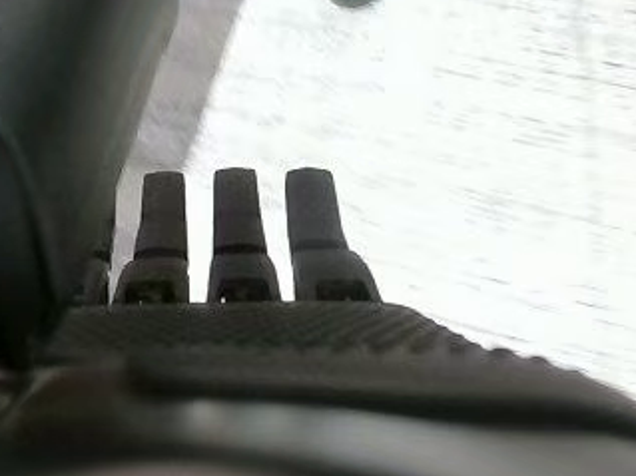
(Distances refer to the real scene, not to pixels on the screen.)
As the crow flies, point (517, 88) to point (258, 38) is 24.3 centimetres.
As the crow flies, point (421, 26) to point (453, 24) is 2.8 centimetres.
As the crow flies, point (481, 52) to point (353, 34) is 11.5 centimetres.
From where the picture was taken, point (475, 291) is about 65.7 centimetres away.
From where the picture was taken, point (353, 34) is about 60.6 centimetres away.
